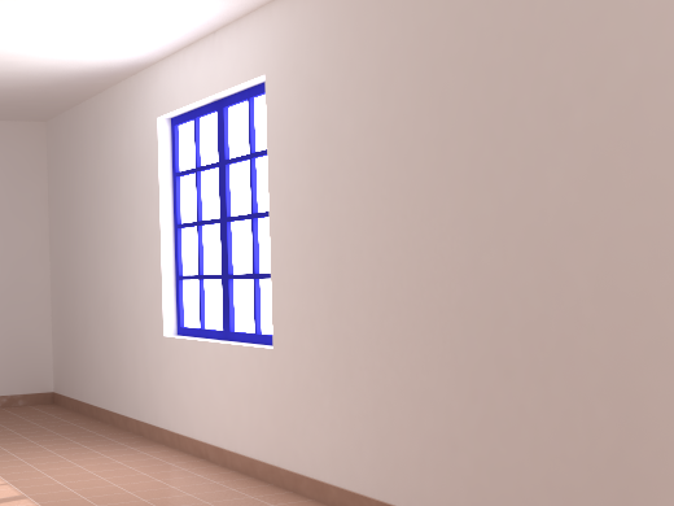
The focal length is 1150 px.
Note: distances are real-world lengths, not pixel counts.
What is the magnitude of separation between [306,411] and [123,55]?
2.82 meters

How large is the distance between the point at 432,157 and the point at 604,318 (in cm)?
117

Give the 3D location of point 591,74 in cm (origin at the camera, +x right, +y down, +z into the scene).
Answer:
(82, -58, 375)

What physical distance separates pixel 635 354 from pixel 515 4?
1.33 m

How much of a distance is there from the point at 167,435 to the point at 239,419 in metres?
1.20

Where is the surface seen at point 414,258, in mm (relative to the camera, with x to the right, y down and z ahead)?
(316, 24, 4735)

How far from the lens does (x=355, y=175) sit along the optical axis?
5.16 m

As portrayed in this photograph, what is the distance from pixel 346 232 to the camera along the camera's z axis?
525 centimetres

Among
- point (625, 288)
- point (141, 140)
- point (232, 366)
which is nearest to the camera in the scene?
point (625, 288)

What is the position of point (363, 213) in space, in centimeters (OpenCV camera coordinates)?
(12, -17, 510)

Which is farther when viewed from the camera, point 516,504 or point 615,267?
point 516,504

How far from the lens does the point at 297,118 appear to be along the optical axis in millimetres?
5673

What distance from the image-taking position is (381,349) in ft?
16.4

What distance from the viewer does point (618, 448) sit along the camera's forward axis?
3.67m

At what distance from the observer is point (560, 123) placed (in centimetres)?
389

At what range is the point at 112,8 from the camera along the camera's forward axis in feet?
19.5

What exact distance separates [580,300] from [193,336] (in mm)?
3874

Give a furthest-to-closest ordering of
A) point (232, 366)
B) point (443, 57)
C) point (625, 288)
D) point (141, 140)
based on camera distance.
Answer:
point (141, 140) > point (232, 366) > point (443, 57) > point (625, 288)

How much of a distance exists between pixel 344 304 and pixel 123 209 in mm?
3357

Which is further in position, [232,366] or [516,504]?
[232,366]

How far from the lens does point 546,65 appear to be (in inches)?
156

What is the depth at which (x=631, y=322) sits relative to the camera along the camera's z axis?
3607 millimetres

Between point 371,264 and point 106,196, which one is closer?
point 371,264
